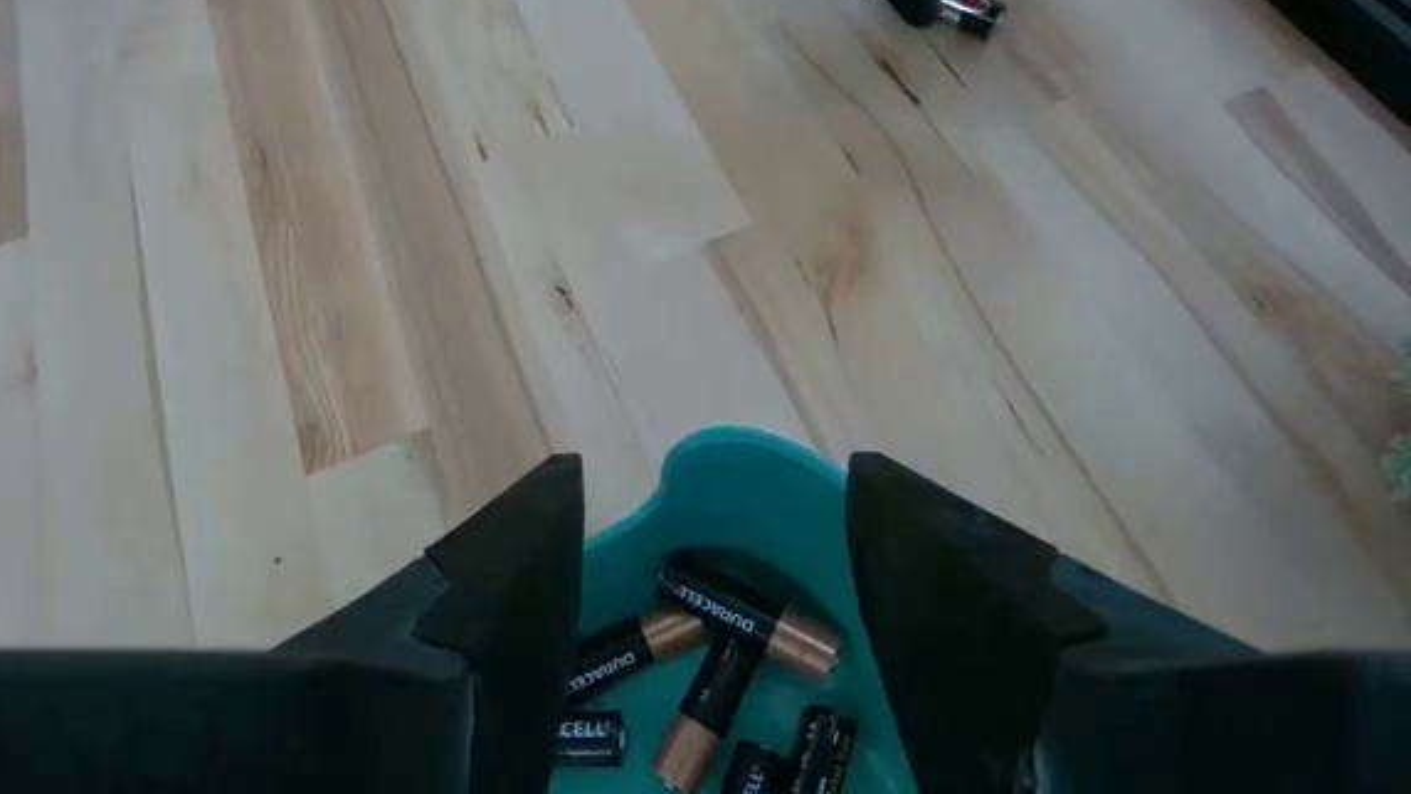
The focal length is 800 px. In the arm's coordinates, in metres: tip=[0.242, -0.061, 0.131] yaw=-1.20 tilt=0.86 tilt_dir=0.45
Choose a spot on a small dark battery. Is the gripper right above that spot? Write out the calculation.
Small dark battery: pixel (590, 733)
Where the gripper would land: (717, 634)
Gap right in the picture ≈ -0.035 m
Gap up in the picture ≈ -0.024 m
Picture right, in the arm's axes = (cos(yaw), sin(yaw)) = (cos(-1.20), sin(-1.20)) = (0.362, -0.932)
Picture up, in the arm's axes = (-sin(yaw), cos(yaw)) = (0.932, 0.362)
Move = gap right · picture right + gap up · picture up = -0.035 · (0.362, -0.932) + (-0.024) · (0.932, 0.362) = (-0.035, 0.024) m
Target = tip + move = (0.242, -0.061) + (-0.035, 0.024) = (0.207, -0.037) m
Length of the move = √((-0.035)² + 0.024²) = 0.042 m
Lined up (within 0.02 m)? 0.042 ≥ 0.02, so no
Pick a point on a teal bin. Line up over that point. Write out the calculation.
Teal bin: pixel (751, 496)
Where the gripper would land: (717, 634)
Gap right in the picture ≈ 0.008 m
Gap up in the picture ≈ 0.025 m
Picture right, in the arm's axes = (cos(yaw), sin(yaw)) = (cos(-1.20), sin(-1.20)) = (0.362, -0.932)
Picture up, in the arm's axes = (-sin(yaw), cos(yaw)) = (0.932, 0.362)
Move = gap right · picture right + gap up · picture up = 0.008 · (0.362, -0.932) + 0.025 · (0.932, 0.362) = (0.026, 0.002) m
Target = tip + move = (0.242, -0.061) + (0.026, 0.002) = (0.268, -0.059) m
Length of the move = √(0.026² + 0.002²) = 0.026 m
Lined up before the move (within 0.02 m)? 0.026 ≥ 0.02, so no
